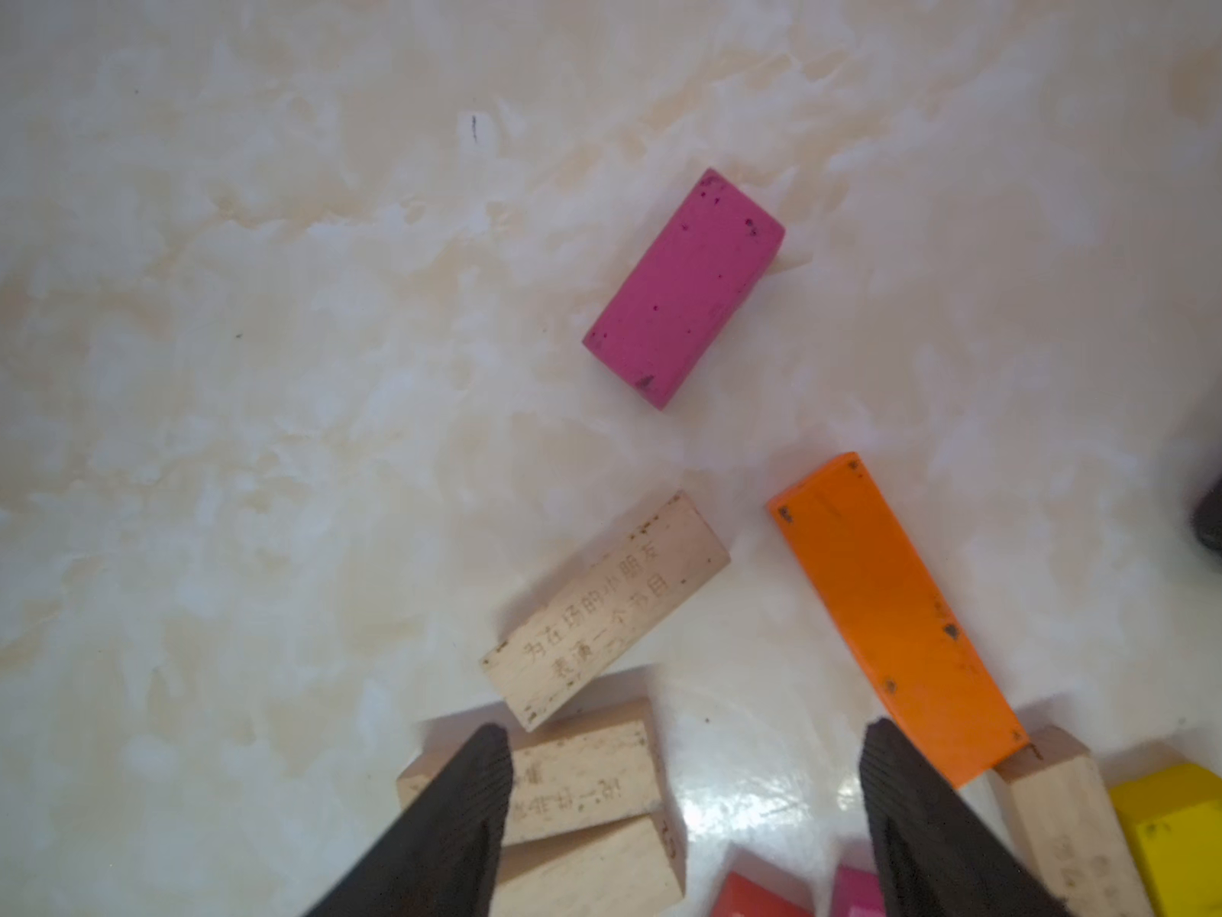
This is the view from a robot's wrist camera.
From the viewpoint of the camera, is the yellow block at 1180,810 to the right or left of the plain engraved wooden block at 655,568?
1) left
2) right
2

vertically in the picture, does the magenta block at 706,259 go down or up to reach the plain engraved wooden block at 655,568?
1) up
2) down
2

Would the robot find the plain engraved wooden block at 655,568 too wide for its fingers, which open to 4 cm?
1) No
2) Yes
1

